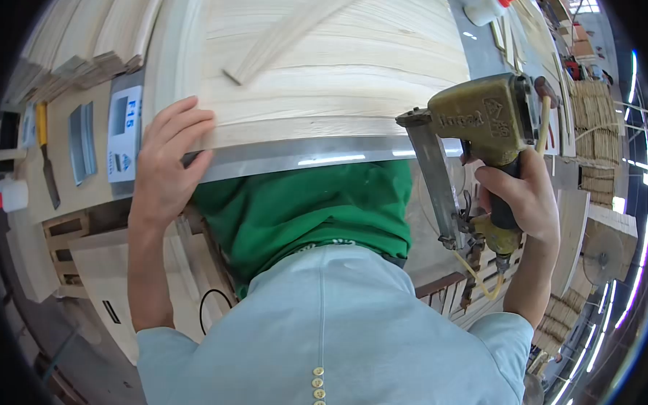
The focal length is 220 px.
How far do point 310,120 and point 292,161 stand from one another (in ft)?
0.184

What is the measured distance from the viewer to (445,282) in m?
1.154

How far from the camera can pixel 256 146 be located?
0.240 metres

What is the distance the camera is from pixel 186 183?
0.196m

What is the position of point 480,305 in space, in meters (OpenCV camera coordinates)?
(1.054, 0.696, 1.106)

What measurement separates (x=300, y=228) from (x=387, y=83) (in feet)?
0.822

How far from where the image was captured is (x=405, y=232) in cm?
41.2

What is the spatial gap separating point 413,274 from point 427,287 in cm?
13.4

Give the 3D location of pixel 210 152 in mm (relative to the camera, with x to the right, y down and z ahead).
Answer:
(-126, -56, 220)

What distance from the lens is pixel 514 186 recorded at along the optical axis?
0.470 feet

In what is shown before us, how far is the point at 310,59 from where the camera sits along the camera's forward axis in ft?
0.774

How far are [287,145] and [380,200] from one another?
212mm

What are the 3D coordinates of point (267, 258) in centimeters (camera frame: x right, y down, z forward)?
(-9.1, 9.0, 34.0)

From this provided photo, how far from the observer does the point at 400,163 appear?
0.389 m

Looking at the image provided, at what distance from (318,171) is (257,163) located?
0.126 metres

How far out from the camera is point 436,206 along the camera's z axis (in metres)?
0.276

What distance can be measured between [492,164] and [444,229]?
144 mm

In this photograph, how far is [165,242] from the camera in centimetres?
39.5
